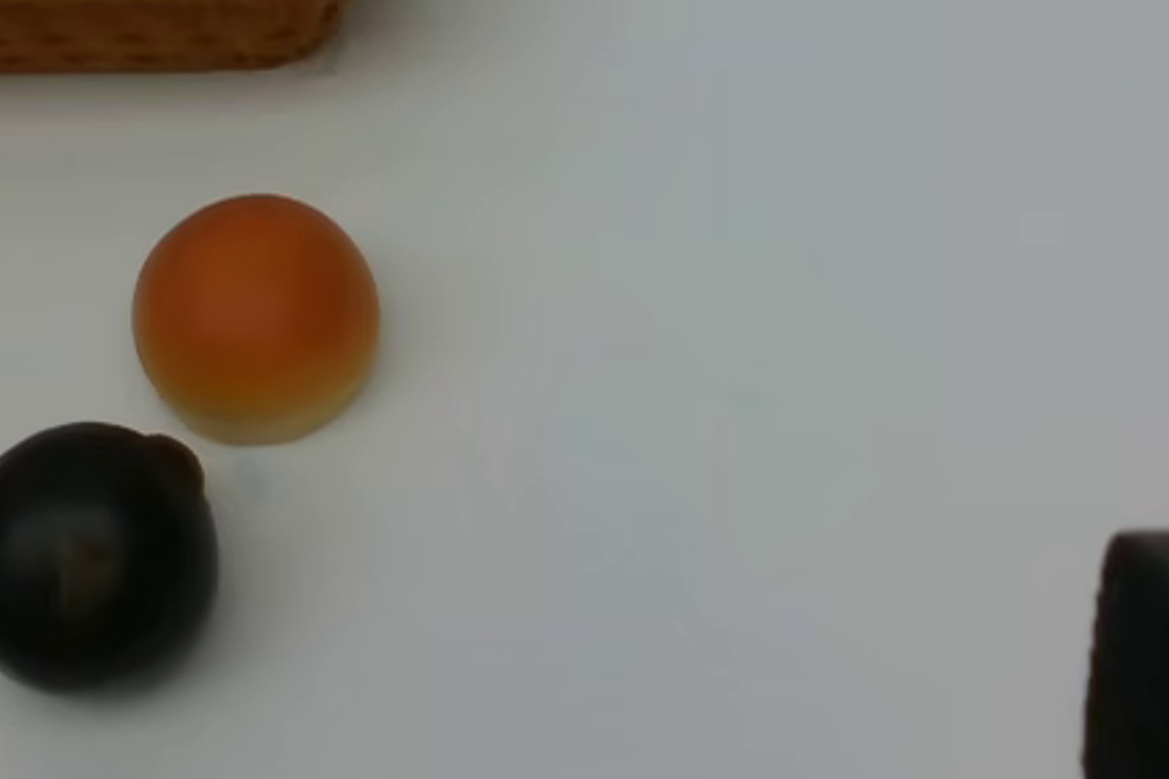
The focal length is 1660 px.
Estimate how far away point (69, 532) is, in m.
0.372
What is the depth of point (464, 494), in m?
0.437
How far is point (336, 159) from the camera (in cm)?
52.0
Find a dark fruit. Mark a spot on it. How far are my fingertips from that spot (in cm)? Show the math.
Where the fingertips would meet: at (465, 614), depth ≈ 12.0 cm
Dark fruit: at (83, 559), depth ≈ 37.0 cm
Forward = object depth − fingertip depth = 37.0 − 12.0 = 25.0 cm
Right of the fingertips ≈ -8.0 cm
Down from the fingertips ≈ 5.0 cm
Total distance = √(forward² + right² + down²) = √(25.0² + (-8.0)² + 5.0²) = 26.7 cm
